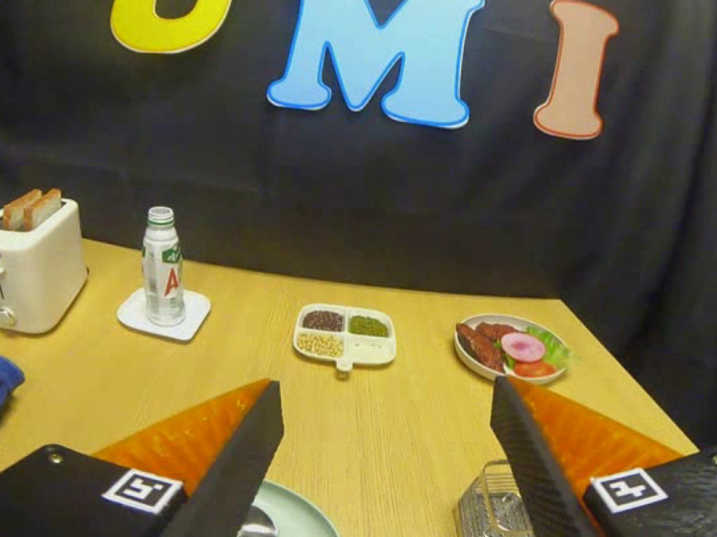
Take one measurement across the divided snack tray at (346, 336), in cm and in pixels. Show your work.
Actual span ≈ 15.9 cm
Edges: (293, 338), (396, 338)
Span in the image = 396 − 293 = 103 px
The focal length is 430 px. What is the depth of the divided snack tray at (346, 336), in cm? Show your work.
Distance = focal length × actual span / span in the image = 430 × 15.9 / 103 = 66.4 cm
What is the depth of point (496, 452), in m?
0.433
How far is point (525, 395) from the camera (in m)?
0.126
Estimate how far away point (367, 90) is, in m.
0.705
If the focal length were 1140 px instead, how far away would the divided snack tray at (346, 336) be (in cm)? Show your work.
Distance = focal length × actual span / span in the image = 1140 × 15.9 / 103 = 176.0 cm
